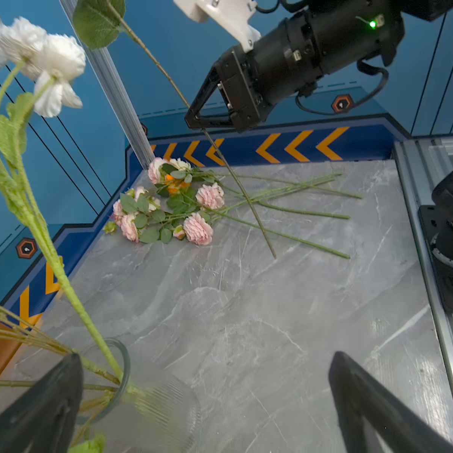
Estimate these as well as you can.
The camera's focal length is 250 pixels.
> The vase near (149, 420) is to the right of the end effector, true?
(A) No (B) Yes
(A) No
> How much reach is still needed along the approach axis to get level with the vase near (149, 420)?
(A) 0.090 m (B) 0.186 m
(A) 0.090 m
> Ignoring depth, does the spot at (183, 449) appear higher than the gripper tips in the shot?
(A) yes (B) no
(B) no
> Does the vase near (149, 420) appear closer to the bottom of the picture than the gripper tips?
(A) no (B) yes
(B) yes
